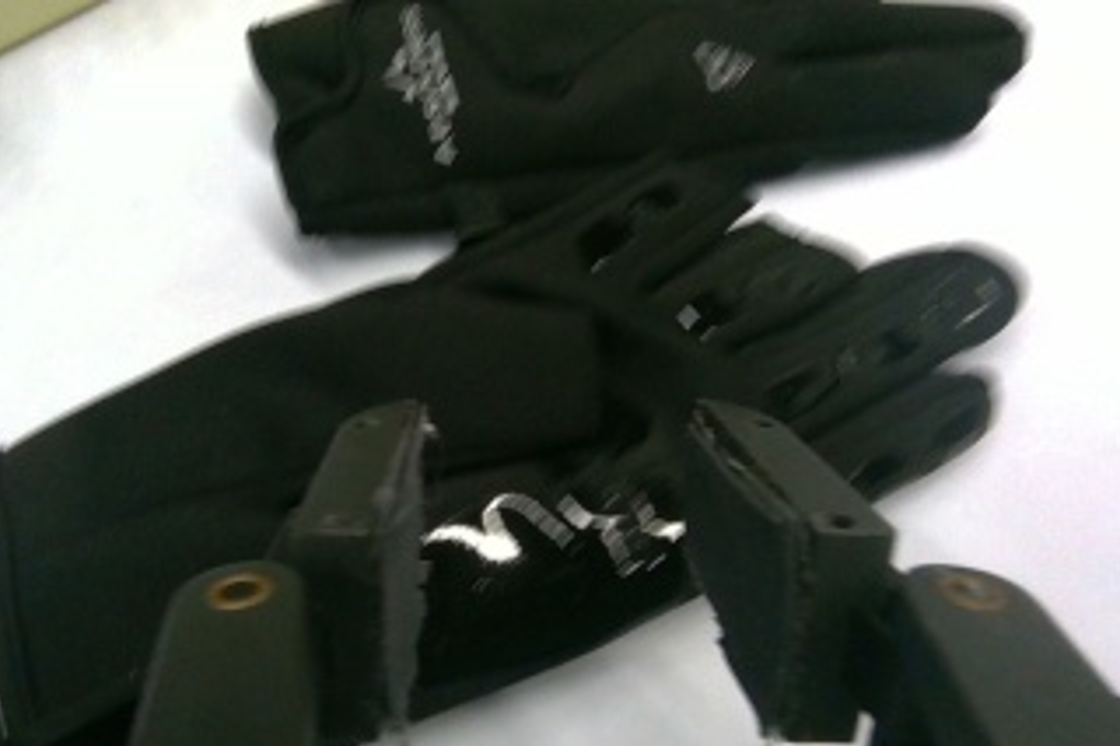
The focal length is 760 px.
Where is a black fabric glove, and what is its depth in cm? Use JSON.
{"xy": [463, 103], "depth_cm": 19.3}
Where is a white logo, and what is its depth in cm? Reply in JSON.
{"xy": [418, 75], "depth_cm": 19.7}
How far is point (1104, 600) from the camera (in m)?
0.145
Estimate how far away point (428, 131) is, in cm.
19.1
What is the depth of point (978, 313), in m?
0.170
